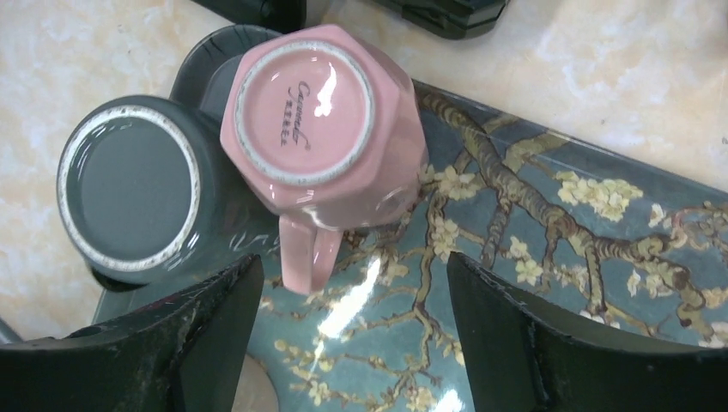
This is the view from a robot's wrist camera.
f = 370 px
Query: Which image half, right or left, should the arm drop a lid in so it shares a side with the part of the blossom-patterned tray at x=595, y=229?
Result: right
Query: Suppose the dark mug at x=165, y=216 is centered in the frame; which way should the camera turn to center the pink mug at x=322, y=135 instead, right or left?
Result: right
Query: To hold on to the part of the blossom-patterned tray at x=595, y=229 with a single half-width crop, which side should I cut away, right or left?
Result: left
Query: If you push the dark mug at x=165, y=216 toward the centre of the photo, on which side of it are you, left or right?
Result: left
